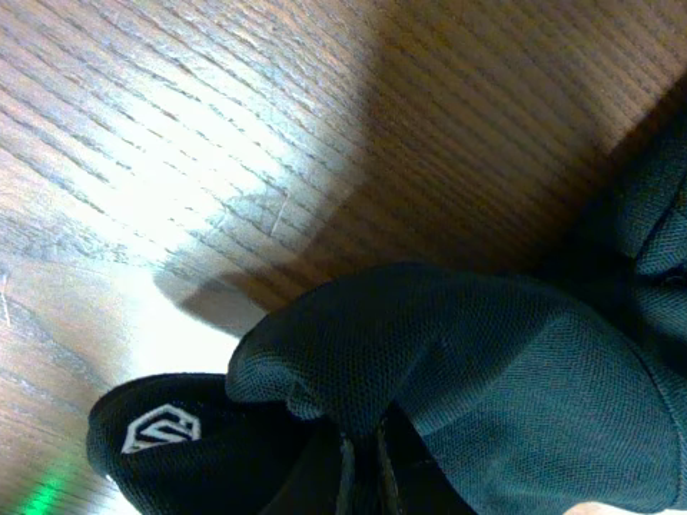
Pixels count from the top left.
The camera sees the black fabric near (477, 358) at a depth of 4.2 inches.
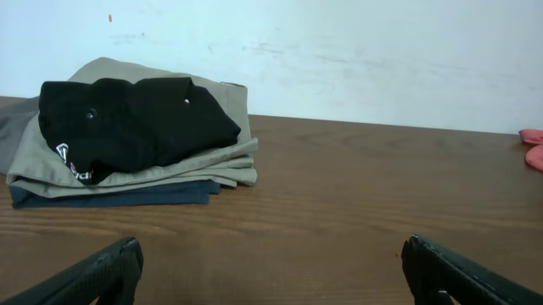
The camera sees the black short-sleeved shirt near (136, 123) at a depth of 13.5 inches.
